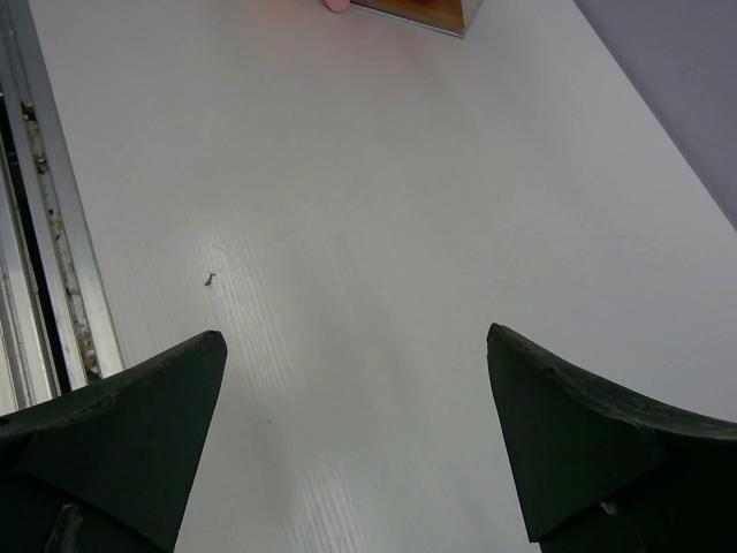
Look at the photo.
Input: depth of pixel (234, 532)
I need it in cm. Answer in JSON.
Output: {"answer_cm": 28.3}
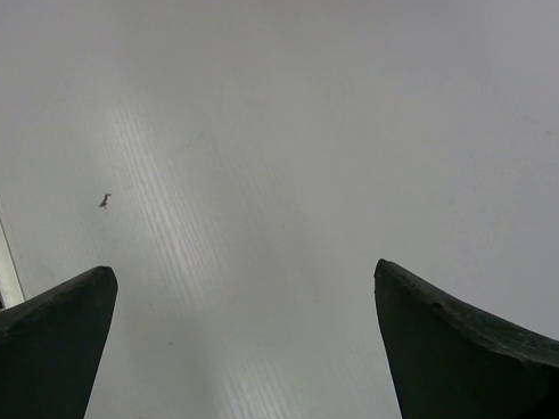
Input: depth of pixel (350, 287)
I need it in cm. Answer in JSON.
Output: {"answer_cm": 35.1}
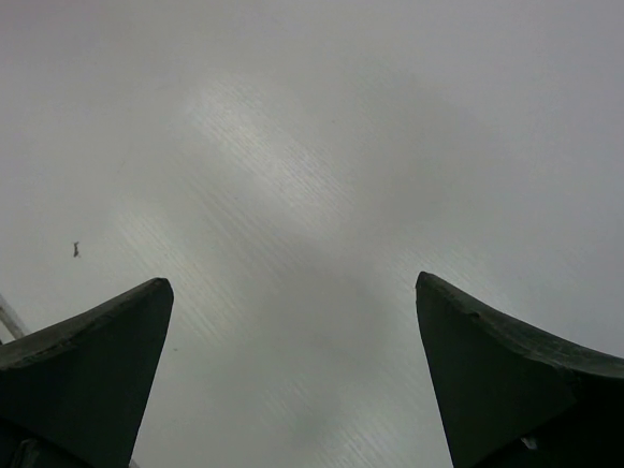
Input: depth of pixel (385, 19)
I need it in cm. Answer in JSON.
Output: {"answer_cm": 32.8}
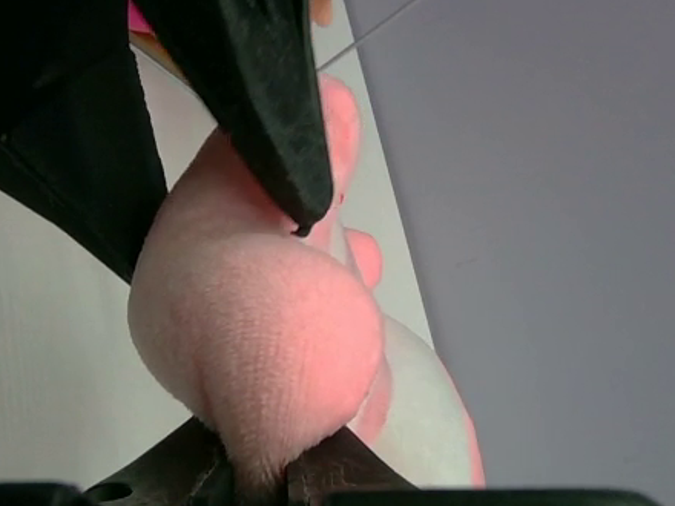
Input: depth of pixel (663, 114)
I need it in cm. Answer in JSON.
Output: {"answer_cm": 61.0}
